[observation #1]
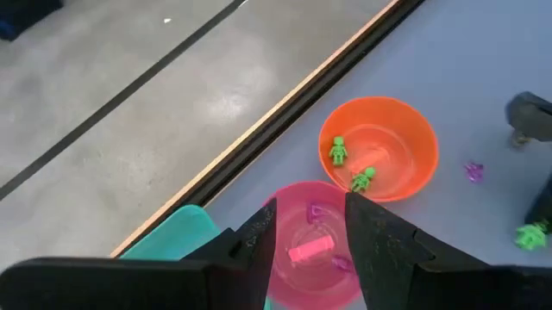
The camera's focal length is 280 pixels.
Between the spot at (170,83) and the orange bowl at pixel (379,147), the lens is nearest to the orange bowl at pixel (379,147).
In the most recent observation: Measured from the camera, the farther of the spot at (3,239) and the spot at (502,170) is the spot at (3,239).
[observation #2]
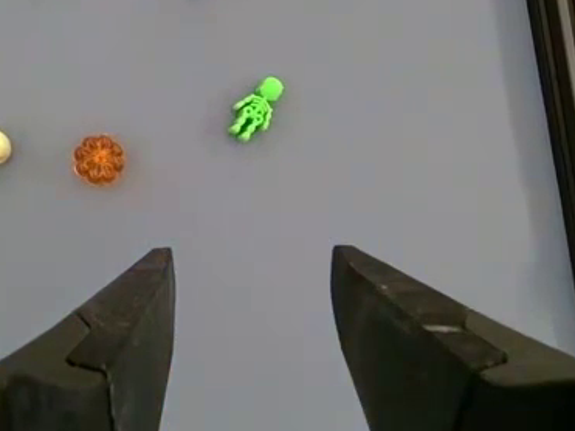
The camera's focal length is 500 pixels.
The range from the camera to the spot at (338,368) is 0.3 m.
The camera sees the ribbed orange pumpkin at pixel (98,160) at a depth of 0.2 m.
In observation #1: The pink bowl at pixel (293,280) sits 0.3 m from the camera.
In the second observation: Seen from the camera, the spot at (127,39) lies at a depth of 0.2 m.
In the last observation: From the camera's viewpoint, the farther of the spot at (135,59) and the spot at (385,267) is the spot at (135,59).
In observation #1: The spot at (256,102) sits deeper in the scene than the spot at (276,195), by 1.1 m.
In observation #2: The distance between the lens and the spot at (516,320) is 0.3 m.
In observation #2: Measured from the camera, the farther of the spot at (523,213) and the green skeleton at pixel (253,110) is the spot at (523,213).
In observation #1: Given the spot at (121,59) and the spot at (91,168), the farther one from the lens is the spot at (121,59).
